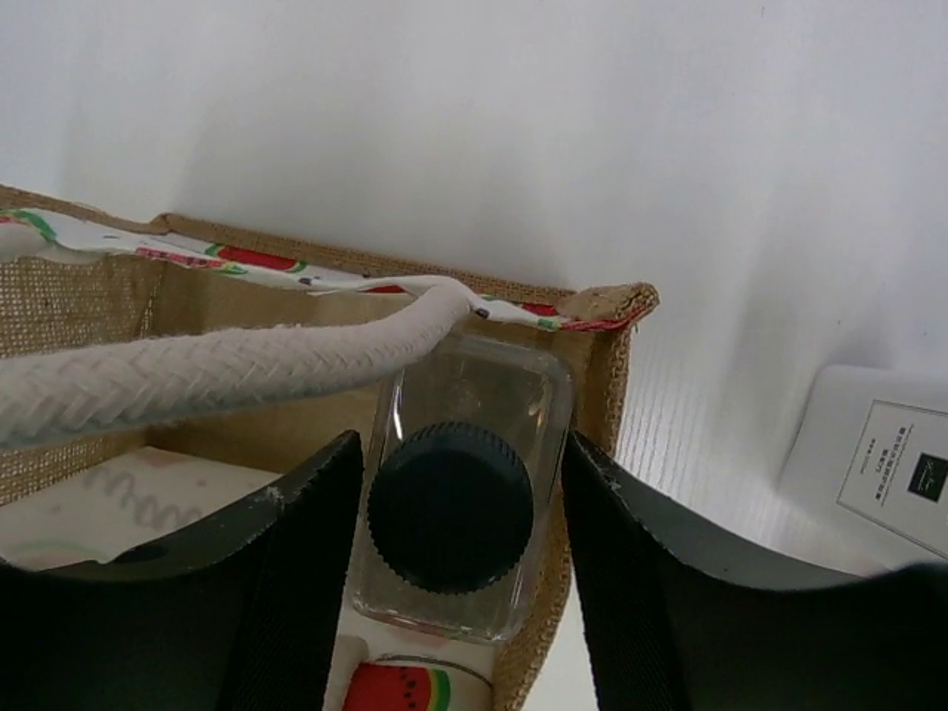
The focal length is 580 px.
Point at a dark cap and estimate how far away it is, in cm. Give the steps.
Pixel: (452, 492)
Endpoints: (393, 569), (513, 450)
Size in the image = sqrt((513 - 393)^2 + (569 - 450)^2) = 169 px
True size ≈ 3.5 cm
Depth = focal length * true size / size in the image = 580 * 3.5 / 169 = 12.0 cm
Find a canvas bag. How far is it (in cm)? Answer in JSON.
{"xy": [113, 299], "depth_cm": 23.6}
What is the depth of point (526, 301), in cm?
28.4
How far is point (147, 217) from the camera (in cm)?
29.7
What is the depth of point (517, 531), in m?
0.12
